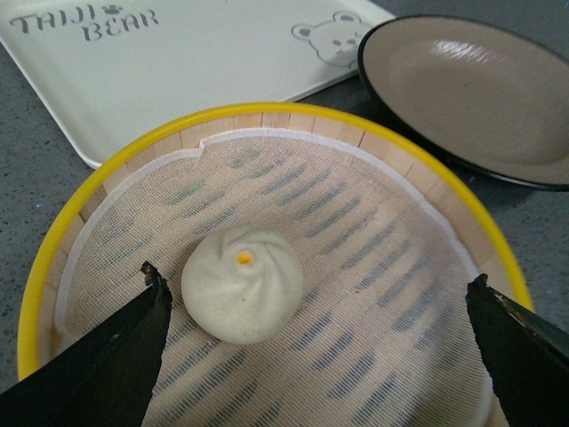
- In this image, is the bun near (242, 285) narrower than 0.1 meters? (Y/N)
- Y.
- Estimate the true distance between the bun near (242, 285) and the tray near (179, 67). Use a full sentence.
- The distance from the bun near (242, 285) to the tray near (179, 67) is 0.263 meters.
